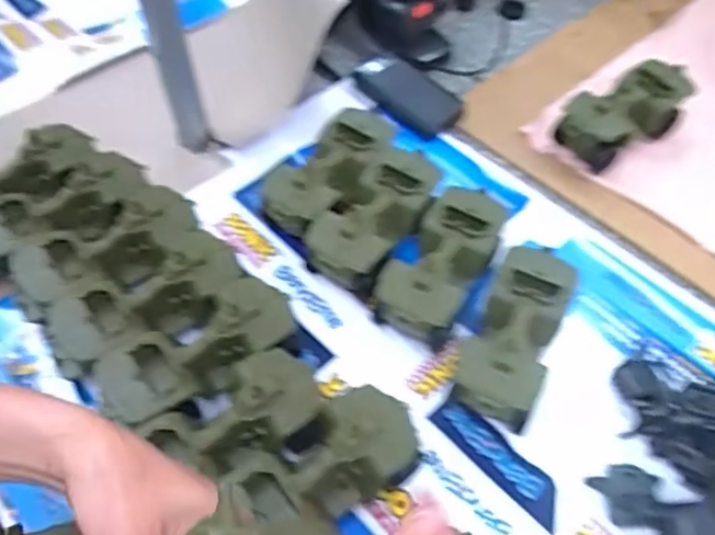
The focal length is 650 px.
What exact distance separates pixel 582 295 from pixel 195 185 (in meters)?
0.457

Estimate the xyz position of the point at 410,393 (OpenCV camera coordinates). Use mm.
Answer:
(52, 121, 625)

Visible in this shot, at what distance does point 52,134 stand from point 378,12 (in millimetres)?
456

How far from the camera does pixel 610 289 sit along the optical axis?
0.689 meters

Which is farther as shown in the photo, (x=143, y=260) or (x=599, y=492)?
(x=143, y=260)

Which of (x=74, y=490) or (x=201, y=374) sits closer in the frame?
(x=74, y=490)

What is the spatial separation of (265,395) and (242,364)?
0.046 metres

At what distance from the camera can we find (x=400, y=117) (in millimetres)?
850

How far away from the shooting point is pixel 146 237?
2.124ft

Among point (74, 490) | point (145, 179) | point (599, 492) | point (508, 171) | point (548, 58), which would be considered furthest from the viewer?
point (548, 58)

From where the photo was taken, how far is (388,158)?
709 mm

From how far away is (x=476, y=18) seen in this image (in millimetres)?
990

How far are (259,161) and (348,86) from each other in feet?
0.605

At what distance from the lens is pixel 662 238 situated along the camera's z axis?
2.415 ft

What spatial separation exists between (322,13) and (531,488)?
613 mm

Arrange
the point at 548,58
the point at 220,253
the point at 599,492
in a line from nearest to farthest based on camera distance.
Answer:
the point at 599,492, the point at 220,253, the point at 548,58

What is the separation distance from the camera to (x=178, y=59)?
2.862 feet

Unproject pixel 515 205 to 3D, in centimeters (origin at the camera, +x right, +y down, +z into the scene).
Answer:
(18.8, -7.4, 76.4)

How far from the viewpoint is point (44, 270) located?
0.630m

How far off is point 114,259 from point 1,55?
456mm

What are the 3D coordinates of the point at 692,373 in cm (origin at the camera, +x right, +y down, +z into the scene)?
(33.3, 10.5, 63.0)

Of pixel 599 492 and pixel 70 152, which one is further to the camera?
pixel 70 152

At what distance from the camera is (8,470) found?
33.0cm
